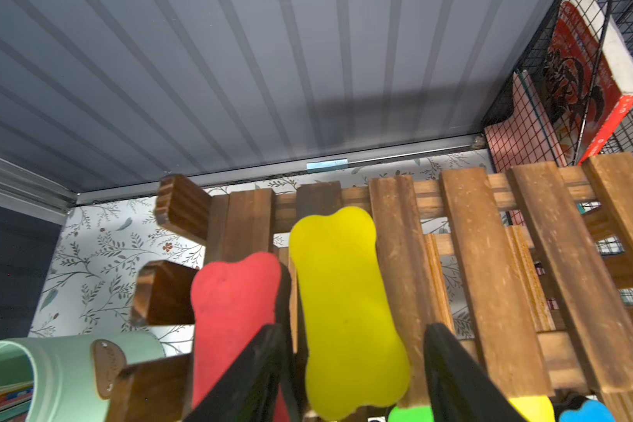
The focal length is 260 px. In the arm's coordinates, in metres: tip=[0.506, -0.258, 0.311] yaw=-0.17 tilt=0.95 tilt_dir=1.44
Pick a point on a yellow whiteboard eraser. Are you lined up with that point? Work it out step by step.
Yellow whiteboard eraser: at (339, 298)
Where the gripper would land if lowered straight down: (349, 336)
Gap right in the picture: about -0.004 m
Gap up in the picture: about 0.012 m
Picture right, in the arm's axes = (cos(yaw), sin(yaw)) = (cos(-0.17), sin(-0.17)) = (0.986, -0.169)
Picture up, in the arm's axes = (-sin(yaw), cos(yaw)) = (0.169, 0.986)
Move = gap right * picture right + gap up * picture up = -0.004 * (0.986, -0.169) + 0.012 * (0.169, 0.986) = (-0.002, 0.013) m
New position = tip + move = (0.506, -0.258) + (-0.002, 0.013) = (0.504, -0.245) m
Length of the move = sqrt((-0.002)^2 + 0.013^2) = 0.013 m
Lined up (within 0.02 m)? 0.013 < 0.02, so yes
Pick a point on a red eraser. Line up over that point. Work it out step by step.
Red eraser: at (231, 307)
Where the gripper would land if lowered straight down: (349, 336)
Gap right in the picture: about -0.048 m
Gap up in the picture: about 0.010 m
Picture right, in the arm's axes = (cos(yaw), sin(yaw)) = (cos(-0.17), sin(-0.17)) = (0.986, -0.169)
Picture up, in the arm's axes = (-sin(yaw), cos(yaw)) = (0.169, 0.986)
Move = gap right * picture right + gap up * picture up = -0.048 * (0.986, -0.169) + 0.010 * (0.169, 0.986) = (-0.046, 0.018) m
New position = tip + move = (0.506, -0.258) + (-0.046, 0.018) = (0.460, -0.240) m
Length of the move = sqrt((-0.046)^2 + 0.018^2) = 0.049 m
Lined up to begin with (within 0.02 m)? 0.049 >= 0.02, so no
